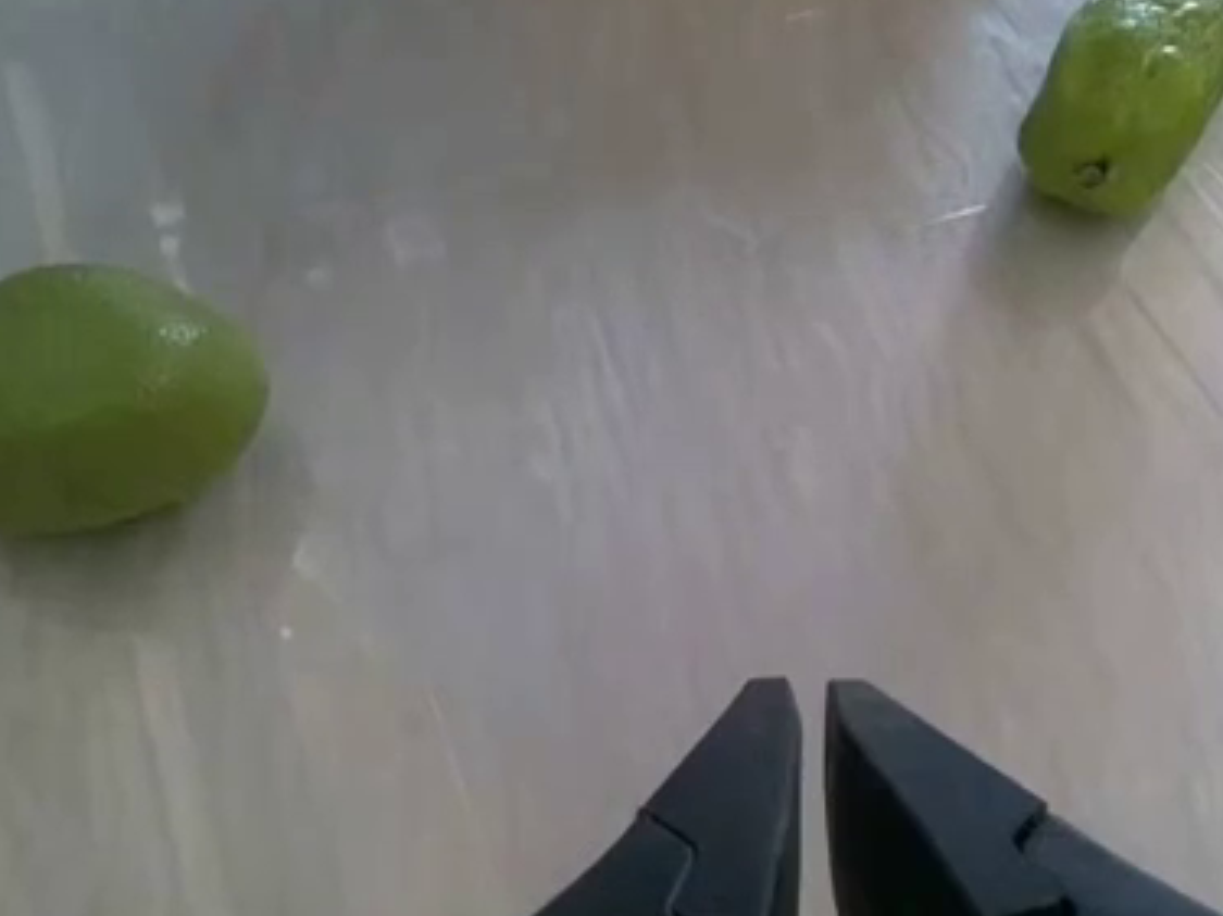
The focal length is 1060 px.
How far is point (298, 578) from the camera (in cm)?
19.7
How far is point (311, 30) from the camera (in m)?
0.266
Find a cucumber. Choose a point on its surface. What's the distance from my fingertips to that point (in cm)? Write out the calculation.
Where the fingertips would meet: at (828, 724), depth ≈ 10.9 cm
Cucumber: at (1169, 24), depth ≈ 24.4 cm
Forward = object depth - fingertip depth = 24.4 - 10.9 = 13.5 cm
Right of the fingertips ≈ 9.2 cm
Down from the fingertips ≈ -13.9 cm
Straight-line distance = √(forward² + right² + down²) = √(13.5² + 9.2² + (-13.9)²) = 21.4 cm
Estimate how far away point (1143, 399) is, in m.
0.244
